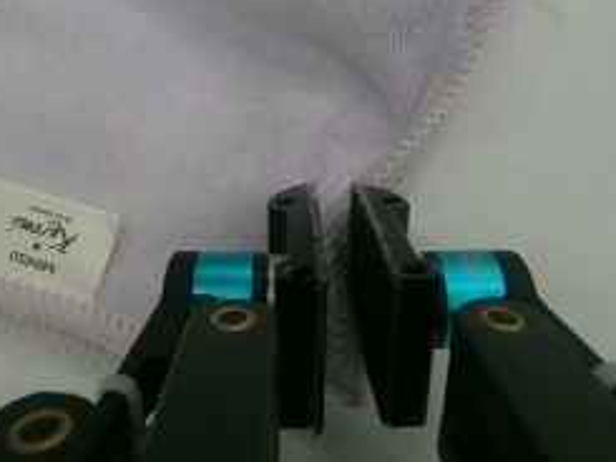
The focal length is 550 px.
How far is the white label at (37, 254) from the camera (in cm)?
12.6
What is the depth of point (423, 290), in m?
0.072
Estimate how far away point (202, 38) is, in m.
0.133
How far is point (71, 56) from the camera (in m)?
0.133
